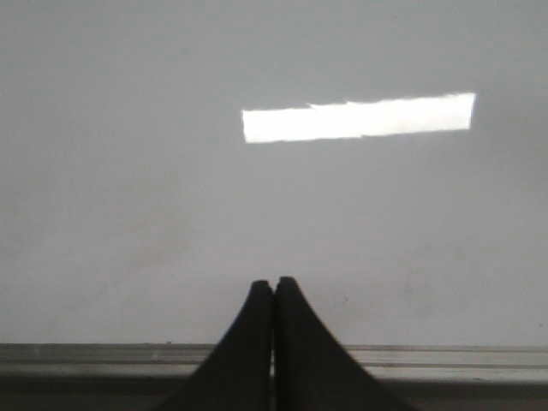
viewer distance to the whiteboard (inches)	11.0
